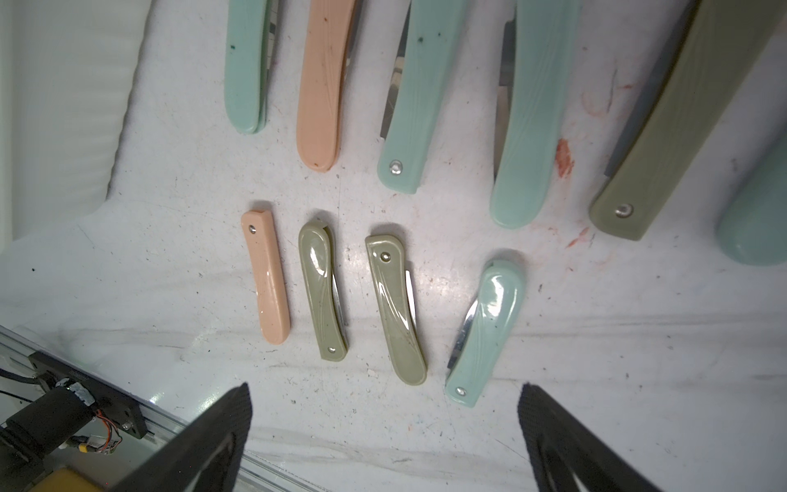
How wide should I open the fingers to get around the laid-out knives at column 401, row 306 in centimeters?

1.9cm

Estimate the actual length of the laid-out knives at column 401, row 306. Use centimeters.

9.8cm

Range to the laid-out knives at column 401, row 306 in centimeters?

16.3cm

